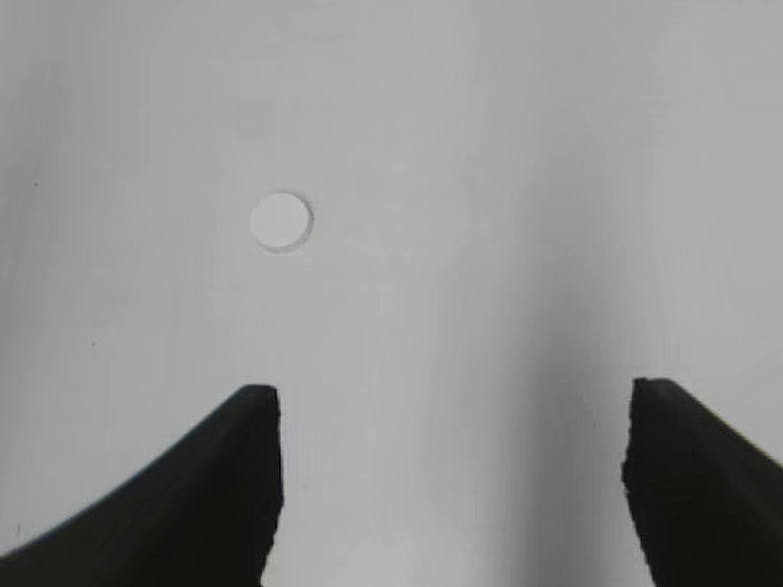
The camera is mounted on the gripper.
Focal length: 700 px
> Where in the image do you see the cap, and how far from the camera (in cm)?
(281, 222), 47.3 centimetres
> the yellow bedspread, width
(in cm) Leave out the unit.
not in frame
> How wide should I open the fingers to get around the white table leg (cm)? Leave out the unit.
not in view
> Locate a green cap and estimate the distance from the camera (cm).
not in this picture
